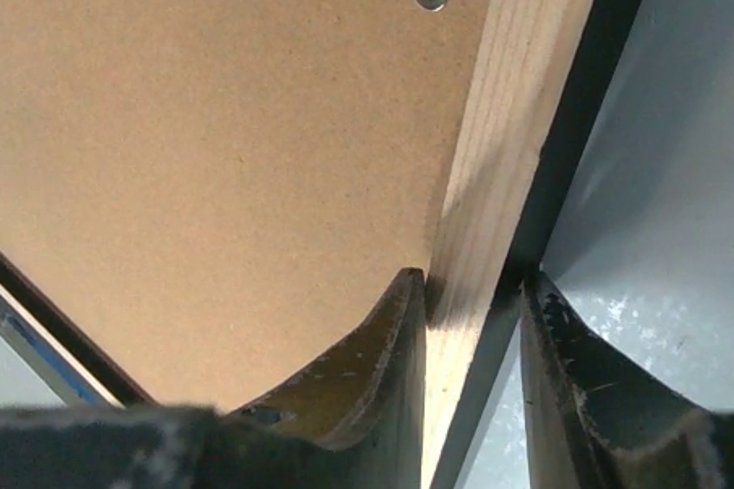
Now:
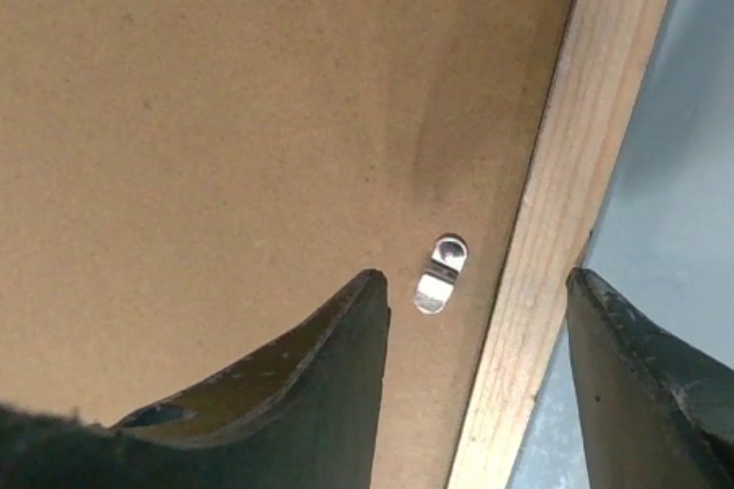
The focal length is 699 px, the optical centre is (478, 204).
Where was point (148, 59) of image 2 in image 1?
out of view
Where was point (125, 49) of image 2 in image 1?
out of view
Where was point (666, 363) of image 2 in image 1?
on the gripper
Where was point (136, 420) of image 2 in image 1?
on the gripper
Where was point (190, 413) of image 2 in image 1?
on the gripper
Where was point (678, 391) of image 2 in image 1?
on the gripper
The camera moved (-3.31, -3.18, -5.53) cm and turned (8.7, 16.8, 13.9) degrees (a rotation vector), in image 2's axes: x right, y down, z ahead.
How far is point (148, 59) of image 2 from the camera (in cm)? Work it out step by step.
Same point in image 1: out of view, so can't triangulate
Depth ≈ 15.4 cm
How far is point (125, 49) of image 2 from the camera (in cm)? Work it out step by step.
Same point in image 1: out of view, so can't triangulate
Depth ≈ 15.4 cm
